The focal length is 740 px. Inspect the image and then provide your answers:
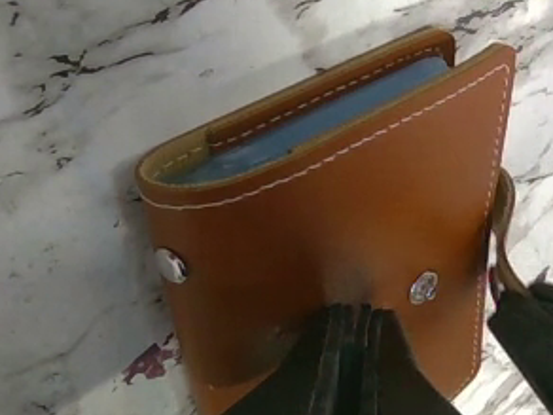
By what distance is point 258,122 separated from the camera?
0.430 feet

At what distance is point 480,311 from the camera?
0.185m

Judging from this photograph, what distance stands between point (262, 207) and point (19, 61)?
0.132 feet

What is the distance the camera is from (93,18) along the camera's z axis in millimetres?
108

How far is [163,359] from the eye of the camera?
0.149 meters

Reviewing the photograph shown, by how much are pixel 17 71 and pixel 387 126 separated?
0.192ft

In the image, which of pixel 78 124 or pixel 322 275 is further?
pixel 322 275

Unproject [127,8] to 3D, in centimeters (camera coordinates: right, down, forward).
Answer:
(-2.0, -2.8, 11.0)

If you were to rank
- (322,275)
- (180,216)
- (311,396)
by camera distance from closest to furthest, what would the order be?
(311,396), (180,216), (322,275)

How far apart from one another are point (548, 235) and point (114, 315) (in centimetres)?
15.4

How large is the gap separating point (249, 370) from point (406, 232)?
4.1 centimetres

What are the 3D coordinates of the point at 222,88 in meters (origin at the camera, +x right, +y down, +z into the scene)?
(-0.008, -0.020, 0.126)

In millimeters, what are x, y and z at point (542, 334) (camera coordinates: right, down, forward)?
(56, 27, 150)

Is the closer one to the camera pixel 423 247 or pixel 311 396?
pixel 311 396

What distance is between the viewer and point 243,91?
12.9 centimetres

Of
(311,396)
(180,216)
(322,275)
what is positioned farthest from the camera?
(322,275)

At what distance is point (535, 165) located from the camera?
206 millimetres

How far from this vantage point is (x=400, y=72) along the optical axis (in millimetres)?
143

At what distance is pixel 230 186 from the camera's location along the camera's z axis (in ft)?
0.381

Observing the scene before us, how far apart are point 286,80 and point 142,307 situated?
4.8 cm

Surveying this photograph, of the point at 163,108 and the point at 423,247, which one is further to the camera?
the point at 423,247

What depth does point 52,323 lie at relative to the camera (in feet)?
0.421
